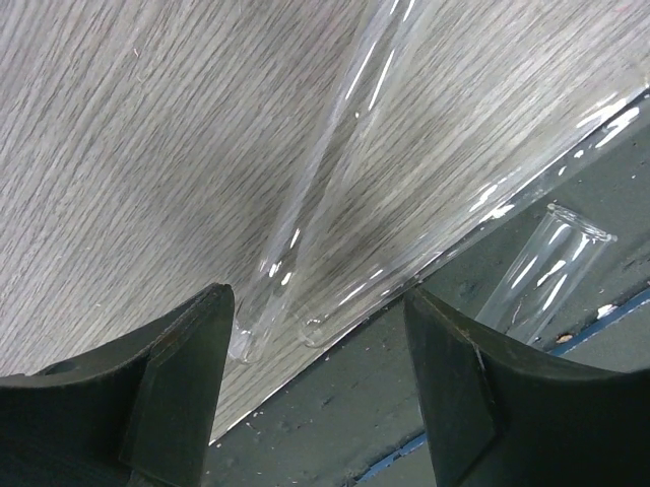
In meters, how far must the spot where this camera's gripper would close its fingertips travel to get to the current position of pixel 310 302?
0.01

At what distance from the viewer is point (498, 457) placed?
0.07 meters

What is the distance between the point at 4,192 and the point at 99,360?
118 millimetres

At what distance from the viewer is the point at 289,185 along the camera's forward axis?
0.14 meters

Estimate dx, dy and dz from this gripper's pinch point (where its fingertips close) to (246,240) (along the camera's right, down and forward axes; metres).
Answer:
(-0.027, -0.020, 0.002)

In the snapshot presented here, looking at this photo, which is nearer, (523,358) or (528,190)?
(523,358)

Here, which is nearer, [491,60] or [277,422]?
[491,60]

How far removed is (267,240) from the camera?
0.15m

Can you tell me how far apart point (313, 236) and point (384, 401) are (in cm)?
8.2

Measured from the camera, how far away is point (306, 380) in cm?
17.4

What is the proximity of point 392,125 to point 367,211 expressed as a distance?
0.03 m

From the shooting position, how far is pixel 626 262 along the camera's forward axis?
0.14 m

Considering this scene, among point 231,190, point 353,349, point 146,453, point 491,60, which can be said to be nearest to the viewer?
point 146,453

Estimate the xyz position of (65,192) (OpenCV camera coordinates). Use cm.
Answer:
(-10.0, -2.0, 15.1)

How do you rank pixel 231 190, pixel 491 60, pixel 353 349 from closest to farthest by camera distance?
pixel 491 60 < pixel 231 190 < pixel 353 349

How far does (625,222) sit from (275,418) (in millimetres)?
162

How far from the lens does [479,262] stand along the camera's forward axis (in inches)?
5.76

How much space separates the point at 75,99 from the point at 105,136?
15 mm

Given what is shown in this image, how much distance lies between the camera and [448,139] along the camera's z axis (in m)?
0.13

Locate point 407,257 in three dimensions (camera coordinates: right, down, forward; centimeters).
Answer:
(3.0, 0.4, 14.8)

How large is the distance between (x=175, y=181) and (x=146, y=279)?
0.04 m

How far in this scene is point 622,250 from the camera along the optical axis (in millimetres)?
139

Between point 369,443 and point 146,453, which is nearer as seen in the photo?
point 146,453

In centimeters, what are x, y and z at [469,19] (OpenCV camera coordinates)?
(4.3, -6.7, 11.8)

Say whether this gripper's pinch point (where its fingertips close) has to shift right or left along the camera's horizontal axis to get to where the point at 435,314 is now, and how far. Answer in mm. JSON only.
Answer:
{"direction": "right", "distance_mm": 34}

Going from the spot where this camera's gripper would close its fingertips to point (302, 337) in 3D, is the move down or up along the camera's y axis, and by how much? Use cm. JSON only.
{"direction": "down", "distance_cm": 2.0}

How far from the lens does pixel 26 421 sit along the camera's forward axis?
50mm
